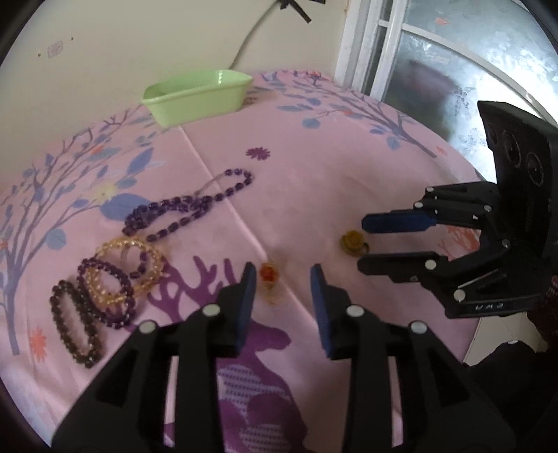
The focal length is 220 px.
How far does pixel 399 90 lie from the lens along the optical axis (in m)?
0.474

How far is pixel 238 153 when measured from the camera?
8.72 inches

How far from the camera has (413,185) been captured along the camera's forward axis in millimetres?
221

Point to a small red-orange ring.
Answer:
(269, 275)

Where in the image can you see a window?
(453,63)

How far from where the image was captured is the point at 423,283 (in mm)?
104

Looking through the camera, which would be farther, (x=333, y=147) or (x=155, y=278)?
(x=333, y=147)

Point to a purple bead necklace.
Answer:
(188, 207)

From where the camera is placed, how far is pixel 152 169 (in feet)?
0.641

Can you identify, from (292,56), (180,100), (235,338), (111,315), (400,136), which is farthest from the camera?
(292,56)

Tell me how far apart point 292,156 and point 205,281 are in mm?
156

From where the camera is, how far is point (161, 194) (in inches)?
6.84

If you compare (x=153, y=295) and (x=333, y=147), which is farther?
(x=333, y=147)

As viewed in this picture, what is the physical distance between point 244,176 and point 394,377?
0.203 metres

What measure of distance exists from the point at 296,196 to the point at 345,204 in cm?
4.4

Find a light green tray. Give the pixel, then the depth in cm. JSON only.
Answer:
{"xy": [199, 96], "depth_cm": 24.3}

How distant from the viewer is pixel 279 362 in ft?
0.338

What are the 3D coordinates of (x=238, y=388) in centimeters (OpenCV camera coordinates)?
(-2.4, 9.2, 9.1)

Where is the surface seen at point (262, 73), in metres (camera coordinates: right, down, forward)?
(-0.049, -0.372, 0.448)

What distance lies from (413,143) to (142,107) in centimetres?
51.8

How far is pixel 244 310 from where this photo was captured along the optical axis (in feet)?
0.278
